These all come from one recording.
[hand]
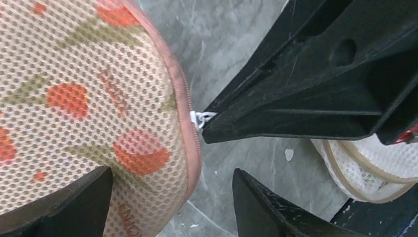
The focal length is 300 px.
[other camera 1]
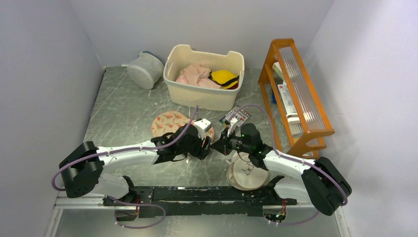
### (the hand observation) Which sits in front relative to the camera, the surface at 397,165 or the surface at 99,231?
the surface at 99,231

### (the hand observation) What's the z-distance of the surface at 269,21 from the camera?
272 millimetres

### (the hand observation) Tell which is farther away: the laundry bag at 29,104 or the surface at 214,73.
the surface at 214,73

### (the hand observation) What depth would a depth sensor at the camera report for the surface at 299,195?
266 millimetres

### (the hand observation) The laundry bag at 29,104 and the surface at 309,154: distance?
224 millimetres

